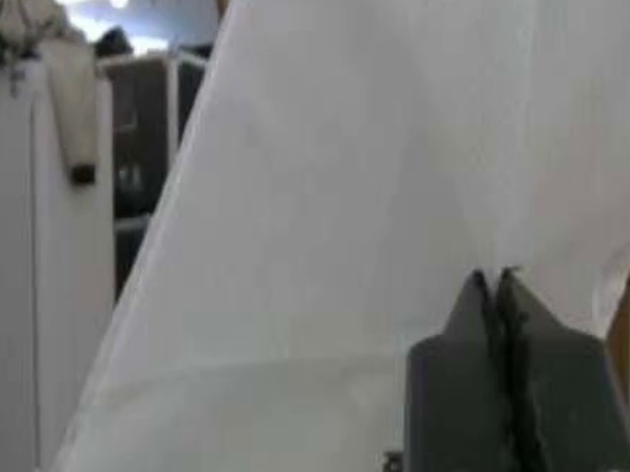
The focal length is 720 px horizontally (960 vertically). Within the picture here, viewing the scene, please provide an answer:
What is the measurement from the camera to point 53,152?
83.85 inches

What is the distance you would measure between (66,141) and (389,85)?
211.4cm

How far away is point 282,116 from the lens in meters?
0.15

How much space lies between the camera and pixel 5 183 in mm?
2123

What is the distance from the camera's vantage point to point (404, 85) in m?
0.15

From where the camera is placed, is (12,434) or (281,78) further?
(12,434)

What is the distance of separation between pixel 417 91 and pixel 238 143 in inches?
1.48

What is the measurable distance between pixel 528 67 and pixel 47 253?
210.2cm

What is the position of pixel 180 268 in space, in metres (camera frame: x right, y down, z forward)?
(-0.026, 0.005, 0.150)

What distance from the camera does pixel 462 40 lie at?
0.471ft

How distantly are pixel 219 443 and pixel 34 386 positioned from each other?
207.5 centimetres

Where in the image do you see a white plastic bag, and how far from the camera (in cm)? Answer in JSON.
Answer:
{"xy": [430, 122], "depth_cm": 14.5}

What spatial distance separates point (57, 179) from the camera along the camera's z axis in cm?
213.4

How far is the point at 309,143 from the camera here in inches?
5.98

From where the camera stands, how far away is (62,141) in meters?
2.14

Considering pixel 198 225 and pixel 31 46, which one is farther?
pixel 31 46

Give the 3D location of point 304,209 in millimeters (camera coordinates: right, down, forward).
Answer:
(-1, -4, 151)
